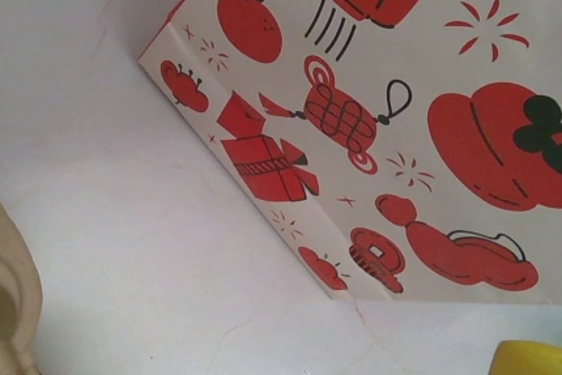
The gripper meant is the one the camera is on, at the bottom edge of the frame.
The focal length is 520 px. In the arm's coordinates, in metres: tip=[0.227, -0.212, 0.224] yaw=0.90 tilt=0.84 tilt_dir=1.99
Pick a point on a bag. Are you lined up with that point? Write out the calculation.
Bag: pixel (417, 62)
Going straight down, the gripper lands at: (52, 339)
Error right in the image ≈ 0.085 m
Error up in the image ≈ 0.091 m
Image right, in the arm's axes = (cos(yaw), sin(yaw)) = (cos(0.90), sin(0.90)) = (0.622, 0.783)
Image up, in the arm's axes = (-sin(yaw), cos(yaw)) = (-0.783, 0.622)
Move = error right × image right + error up × image up = 0.085 × (0.622, 0.783) + 0.091 × (-0.783, 0.622) = (-0.018, 0.123) m
New position = tip + move = (0.227, -0.212) + (-0.018, 0.123) = (0.209, -0.089) m
Length of the move = √((-0.018)² + 0.123²) = 0.124 m
Lined up (within 0.02 m)? 0.124 ≥ 0.02, so no
